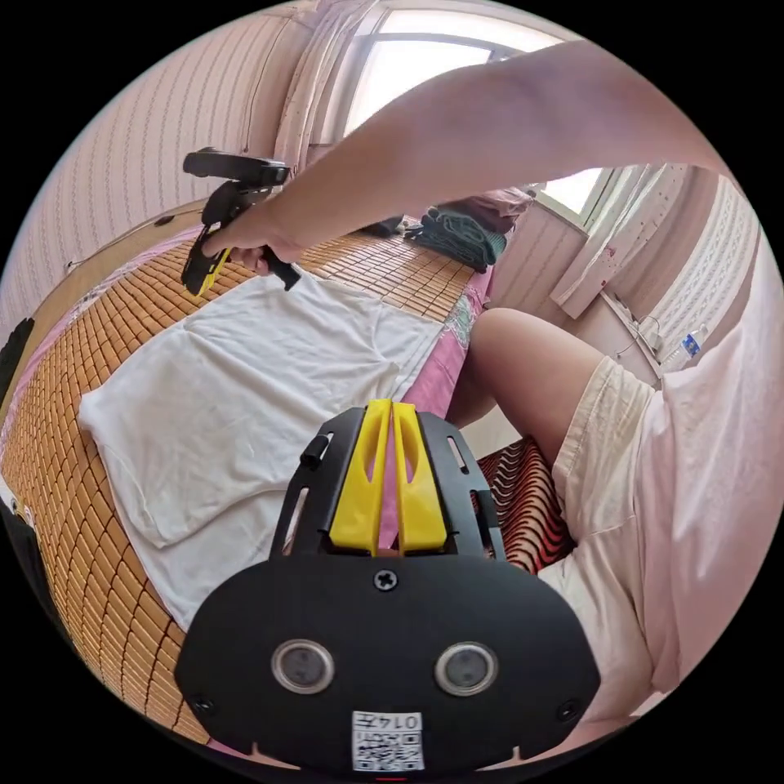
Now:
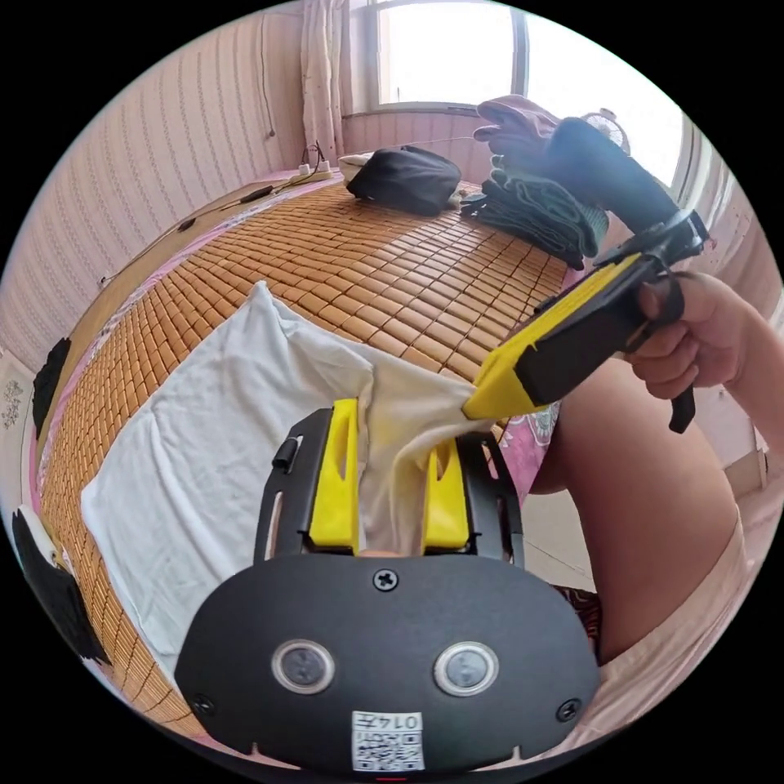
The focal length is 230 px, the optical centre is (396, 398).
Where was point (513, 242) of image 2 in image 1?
[438, 256]
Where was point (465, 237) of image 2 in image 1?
[407, 251]
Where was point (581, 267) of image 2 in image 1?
[484, 271]
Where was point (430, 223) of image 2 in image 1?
[384, 241]
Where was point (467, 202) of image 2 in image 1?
[409, 230]
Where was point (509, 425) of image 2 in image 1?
[441, 332]
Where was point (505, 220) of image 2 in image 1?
[435, 242]
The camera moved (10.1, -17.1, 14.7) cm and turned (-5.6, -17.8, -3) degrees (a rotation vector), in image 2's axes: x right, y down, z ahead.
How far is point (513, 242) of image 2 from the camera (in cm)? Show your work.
Same point in image 1: (438, 256)
Lens distortion: too large to triangulate
Depth by eye ~ 37.0 cm
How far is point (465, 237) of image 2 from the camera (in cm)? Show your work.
Same point in image 1: (407, 251)
Lens distortion: too large to triangulate
Depth by eye ~ 36.7 cm
